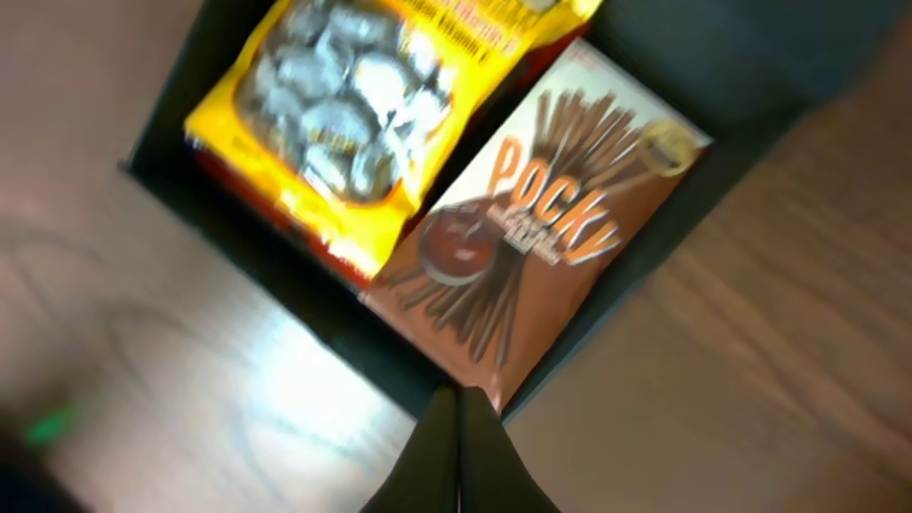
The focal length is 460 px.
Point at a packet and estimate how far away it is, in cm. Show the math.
Pixel: (482, 284)
Opposite edges: (429, 355), (639, 85)
Size in pixels = √((639 - 429)² + (355 - 85)²) = 342 px
Physical size ≈ 15.0 cm
Depth = focal length · physical size / size in pixels = 460 · 15.0 / 342 = 20.2 cm
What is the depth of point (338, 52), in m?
0.19
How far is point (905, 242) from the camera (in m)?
0.21
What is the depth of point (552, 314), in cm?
20.7
